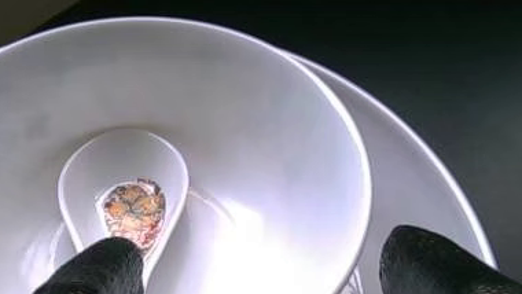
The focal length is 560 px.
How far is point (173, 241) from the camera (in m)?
0.17
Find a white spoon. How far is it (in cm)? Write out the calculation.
Pixel: (120, 198)
Opposite edges: (63, 167), (177, 222)
Size in the image = √((177 − 63)² + (222 − 167)²) = 127 px
Physical size ≈ 4.0 cm
Distance from the camera = focal length × physical size / size in the image = 560 × 4.0 / 127 = 17.6 cm
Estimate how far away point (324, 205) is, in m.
0.15
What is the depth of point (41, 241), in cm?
16.8
